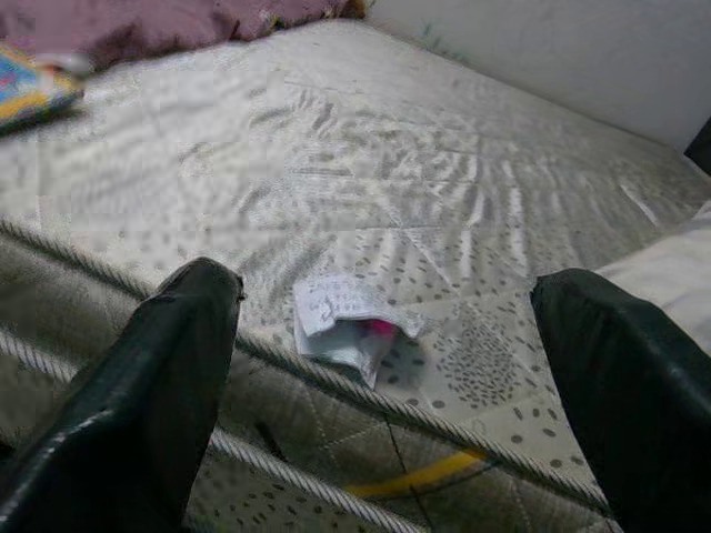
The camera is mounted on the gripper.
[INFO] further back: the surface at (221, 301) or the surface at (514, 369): The surface at (514, 369).
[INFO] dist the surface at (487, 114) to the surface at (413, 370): 0.78 m.
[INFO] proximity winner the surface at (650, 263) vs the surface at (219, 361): The surface at (219, 361).
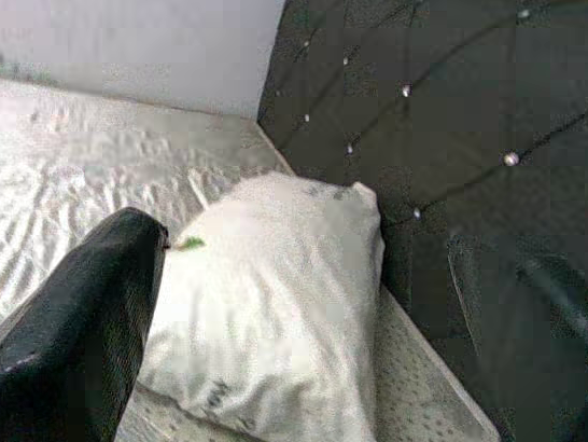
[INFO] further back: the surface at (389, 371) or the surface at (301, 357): The surface at (389, 371).
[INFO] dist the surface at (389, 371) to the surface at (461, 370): 0.12 m.
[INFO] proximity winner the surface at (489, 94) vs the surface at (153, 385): The surface at (153, 385).
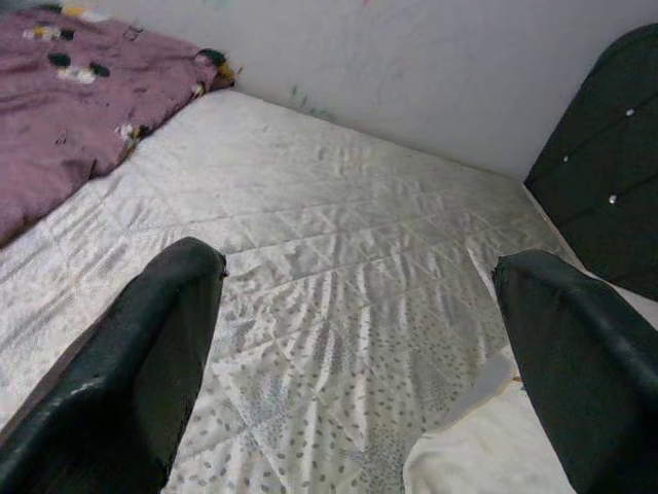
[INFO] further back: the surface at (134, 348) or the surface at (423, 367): The surface at (423, 367).
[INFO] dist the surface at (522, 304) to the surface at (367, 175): 1.01 m.
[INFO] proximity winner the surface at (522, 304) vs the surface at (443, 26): The surface at (522, 304).
